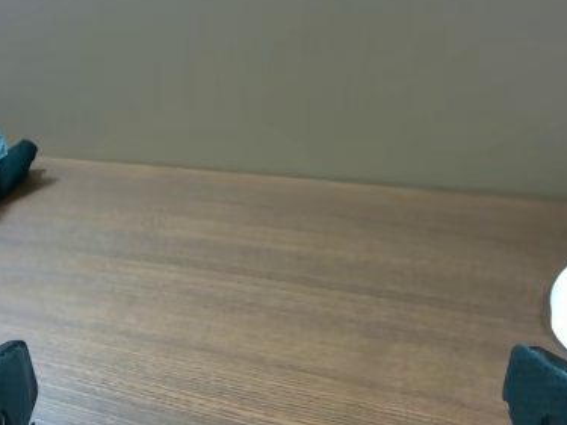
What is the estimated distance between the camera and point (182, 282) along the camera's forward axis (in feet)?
1.484

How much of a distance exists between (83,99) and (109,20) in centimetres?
12.4

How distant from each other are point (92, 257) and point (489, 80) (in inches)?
18.29

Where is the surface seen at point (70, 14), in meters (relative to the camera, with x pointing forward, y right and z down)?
(0.628, -0.281, -0.261)

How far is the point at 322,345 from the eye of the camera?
0.375m

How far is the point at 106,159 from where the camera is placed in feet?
2.382

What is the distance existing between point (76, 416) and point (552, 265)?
0.420 m

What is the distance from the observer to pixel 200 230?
53.5cm

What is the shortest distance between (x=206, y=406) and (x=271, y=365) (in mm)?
55

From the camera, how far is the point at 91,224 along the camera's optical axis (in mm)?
551

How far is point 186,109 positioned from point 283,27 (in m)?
0.174

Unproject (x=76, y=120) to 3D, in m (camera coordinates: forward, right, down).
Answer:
(0.706, -0.302, -0.135)

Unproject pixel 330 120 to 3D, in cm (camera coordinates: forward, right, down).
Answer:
(60.9, 5.8, -11.6)

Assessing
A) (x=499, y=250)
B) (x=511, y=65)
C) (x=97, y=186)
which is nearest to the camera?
(x=499, y=250)

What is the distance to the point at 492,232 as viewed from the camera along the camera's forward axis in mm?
519

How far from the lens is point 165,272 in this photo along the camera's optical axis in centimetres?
46.5

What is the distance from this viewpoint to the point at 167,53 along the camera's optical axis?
0.621 m

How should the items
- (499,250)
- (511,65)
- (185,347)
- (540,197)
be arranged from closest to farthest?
(185,347) → (499,250) → (511,65) → (540,197)

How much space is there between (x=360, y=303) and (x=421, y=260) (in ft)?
0.300

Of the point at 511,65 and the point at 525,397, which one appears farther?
the point at 511,65

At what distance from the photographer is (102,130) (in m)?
0.703

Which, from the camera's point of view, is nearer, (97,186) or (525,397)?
(525,397)

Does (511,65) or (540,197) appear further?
(540,197)
